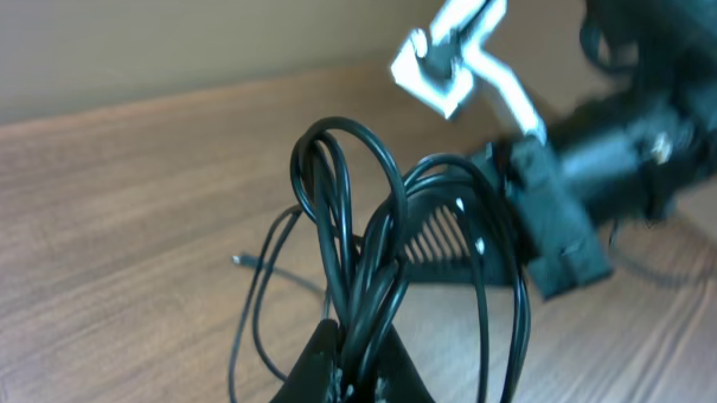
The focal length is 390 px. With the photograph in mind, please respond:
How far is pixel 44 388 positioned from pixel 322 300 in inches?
9.29

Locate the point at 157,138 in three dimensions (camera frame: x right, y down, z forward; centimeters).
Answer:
(-24.7, -7.8, 46.9)

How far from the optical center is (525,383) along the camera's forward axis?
0.40m

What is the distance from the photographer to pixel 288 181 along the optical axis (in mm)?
484

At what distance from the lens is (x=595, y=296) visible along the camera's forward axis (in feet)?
1.67

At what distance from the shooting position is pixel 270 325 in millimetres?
370

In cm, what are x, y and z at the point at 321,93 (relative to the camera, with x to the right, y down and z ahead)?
(-5.9, -17.3, 61.3)

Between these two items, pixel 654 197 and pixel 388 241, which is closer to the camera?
pixel 388 241

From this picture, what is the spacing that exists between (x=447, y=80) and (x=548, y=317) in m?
0.40

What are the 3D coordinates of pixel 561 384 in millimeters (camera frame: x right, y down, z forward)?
(222, 201, 415)

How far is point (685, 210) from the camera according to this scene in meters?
0.68

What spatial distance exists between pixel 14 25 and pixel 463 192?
1.548ft

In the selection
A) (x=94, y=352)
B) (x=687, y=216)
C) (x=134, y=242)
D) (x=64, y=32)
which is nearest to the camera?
(x=94, y=352)

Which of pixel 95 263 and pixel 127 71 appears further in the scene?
pixel 127 71

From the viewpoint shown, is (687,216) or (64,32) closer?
(64,32)

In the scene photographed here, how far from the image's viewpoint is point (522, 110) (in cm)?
16.6

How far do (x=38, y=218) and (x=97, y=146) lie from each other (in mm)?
106

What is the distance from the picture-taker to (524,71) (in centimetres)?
81.9

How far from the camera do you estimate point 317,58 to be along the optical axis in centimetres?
65.0

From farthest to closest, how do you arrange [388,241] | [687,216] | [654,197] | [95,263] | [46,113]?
[687,216]
[46,113]
[95,263]
[654,197]
[388,241]

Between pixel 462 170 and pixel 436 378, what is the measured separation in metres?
0.28

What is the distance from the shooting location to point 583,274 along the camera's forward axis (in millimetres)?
143

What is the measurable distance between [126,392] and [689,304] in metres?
0.71
